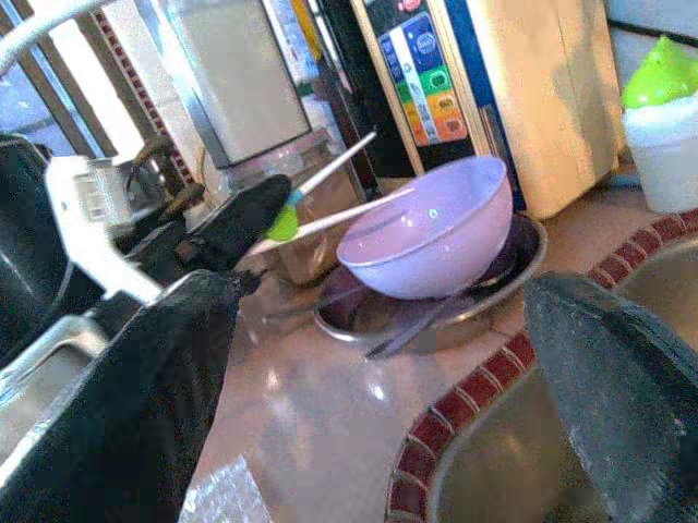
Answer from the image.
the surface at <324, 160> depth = 44.1 centimetres.
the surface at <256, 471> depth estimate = 25.4 centimetres.
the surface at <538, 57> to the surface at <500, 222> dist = 12.9 centimetres.
